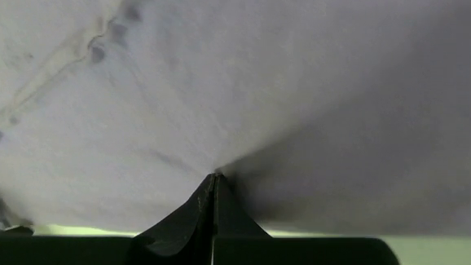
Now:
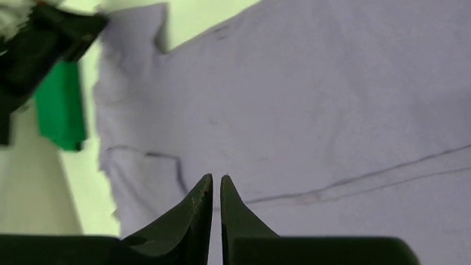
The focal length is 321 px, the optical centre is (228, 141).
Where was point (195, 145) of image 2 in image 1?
out of view
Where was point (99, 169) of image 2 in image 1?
out of view
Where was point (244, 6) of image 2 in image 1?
out of view
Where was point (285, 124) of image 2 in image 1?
out of view
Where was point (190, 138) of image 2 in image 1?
out of view
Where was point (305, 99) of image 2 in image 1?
out of view
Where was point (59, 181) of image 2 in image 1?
out of view
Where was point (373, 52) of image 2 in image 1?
out of view
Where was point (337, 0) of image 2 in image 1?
out of view
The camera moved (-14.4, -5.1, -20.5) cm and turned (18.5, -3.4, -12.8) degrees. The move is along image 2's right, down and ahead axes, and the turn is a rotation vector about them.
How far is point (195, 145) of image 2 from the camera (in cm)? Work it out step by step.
Match in image 1: out of view, so can't triangulate
Depth ≈ 46.5 cm
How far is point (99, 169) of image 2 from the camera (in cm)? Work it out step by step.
Match in image 1: out of view, so can't triangulate
Depth ≈ 64.0 cm
